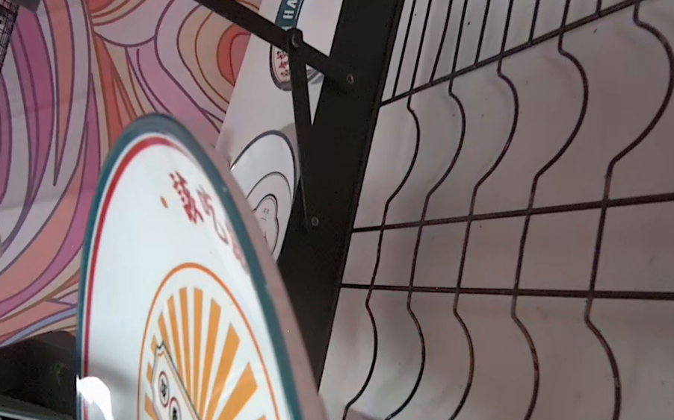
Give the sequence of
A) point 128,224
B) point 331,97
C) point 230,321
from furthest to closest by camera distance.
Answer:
point 331,97, point 128,224, point 230,321

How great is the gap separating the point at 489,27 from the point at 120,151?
225 mm

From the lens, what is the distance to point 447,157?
0.982ft

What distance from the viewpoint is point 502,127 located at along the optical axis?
27.1 cm

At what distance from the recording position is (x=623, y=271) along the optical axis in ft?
0.648

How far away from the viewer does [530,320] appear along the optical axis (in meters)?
0.223

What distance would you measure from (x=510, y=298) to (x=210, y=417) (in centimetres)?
15.2

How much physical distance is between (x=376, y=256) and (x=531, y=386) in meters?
0.131

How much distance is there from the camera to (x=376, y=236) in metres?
0.330

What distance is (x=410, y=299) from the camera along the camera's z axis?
28.7 centimetres

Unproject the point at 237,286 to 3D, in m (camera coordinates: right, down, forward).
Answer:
(-0.025, 0.018, 0.124)

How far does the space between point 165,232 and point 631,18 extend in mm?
214

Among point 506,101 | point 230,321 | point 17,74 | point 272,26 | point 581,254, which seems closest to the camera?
point 230,321

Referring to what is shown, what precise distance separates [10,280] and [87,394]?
0.558 meters

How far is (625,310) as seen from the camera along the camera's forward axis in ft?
0.633

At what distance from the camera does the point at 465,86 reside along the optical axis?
30.8cm

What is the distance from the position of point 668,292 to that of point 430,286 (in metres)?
0.117

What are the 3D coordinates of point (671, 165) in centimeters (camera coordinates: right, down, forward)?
(12.7, -1.4, 19.7)

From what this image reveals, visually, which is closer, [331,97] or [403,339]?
[403,339]

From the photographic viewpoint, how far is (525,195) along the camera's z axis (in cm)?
24.4

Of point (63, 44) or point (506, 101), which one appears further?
point (63, 44)

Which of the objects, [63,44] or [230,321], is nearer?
[230,321]

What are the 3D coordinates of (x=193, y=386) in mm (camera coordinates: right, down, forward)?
(-45, 52, 152)
